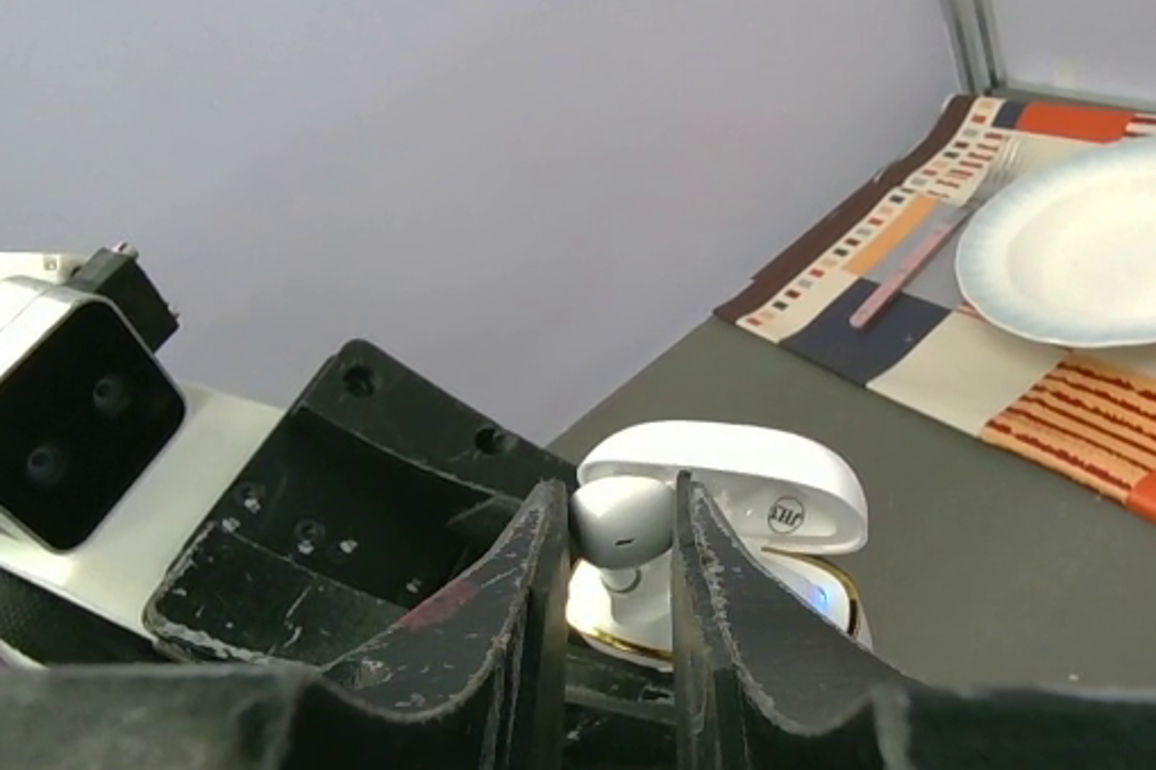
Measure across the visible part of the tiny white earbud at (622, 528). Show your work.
Real size ≈ 1.5 cm
Edge pixels: (622, 478), (622, 568)
Size in pixels = 568 - 478 = 90 px
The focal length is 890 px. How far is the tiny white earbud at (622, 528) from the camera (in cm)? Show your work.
Distance from the camera = focal length × real size / size in pixels = 890 × 1.5 / 90 = 14.8 cm
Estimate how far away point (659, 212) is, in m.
0.732
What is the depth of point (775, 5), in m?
0.716
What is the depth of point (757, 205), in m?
0.778
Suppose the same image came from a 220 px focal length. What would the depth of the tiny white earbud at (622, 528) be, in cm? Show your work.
Distance from the camera = focal length × real size / size in pixels = 220 × 1.5 / 90 = 3.7 cm
